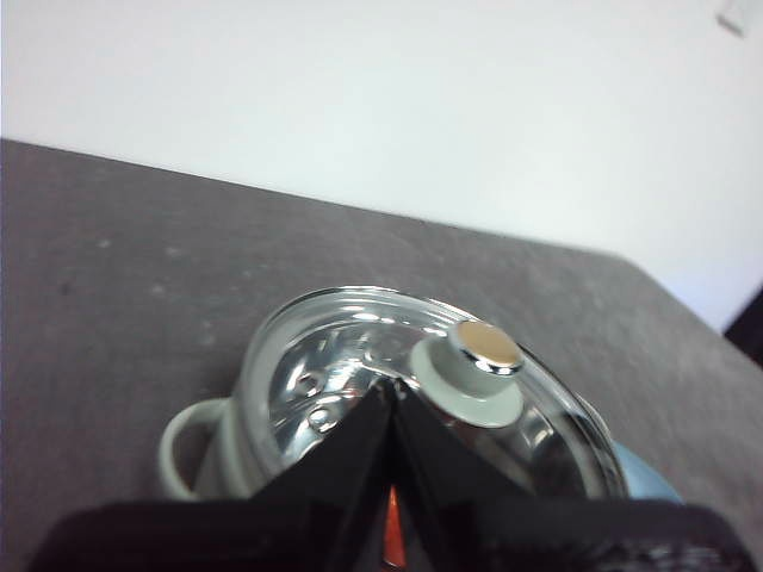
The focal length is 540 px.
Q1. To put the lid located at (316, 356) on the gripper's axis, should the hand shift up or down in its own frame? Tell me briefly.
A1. The gripper should go down.

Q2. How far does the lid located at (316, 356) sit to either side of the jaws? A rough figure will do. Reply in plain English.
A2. Roughly 5 cm to the left for the lid located at (316, 356).

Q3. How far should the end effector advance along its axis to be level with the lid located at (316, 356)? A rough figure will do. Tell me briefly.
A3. Around 20 cm to go.

